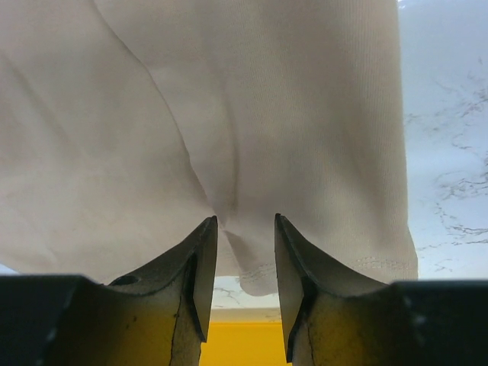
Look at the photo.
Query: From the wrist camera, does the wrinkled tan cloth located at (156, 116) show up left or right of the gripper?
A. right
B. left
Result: B. left
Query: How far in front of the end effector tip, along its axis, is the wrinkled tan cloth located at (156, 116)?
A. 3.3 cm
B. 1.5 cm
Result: A. 3.3 cm
